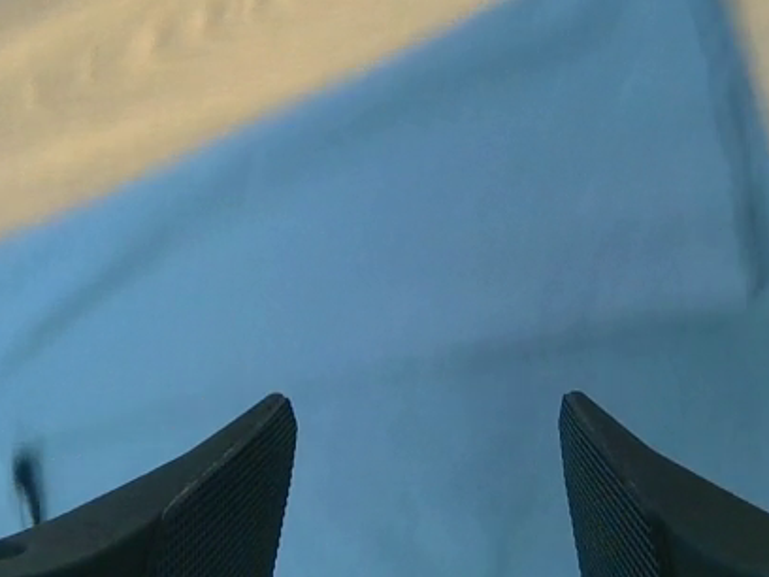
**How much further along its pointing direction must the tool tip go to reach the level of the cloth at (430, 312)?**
4.1 inches

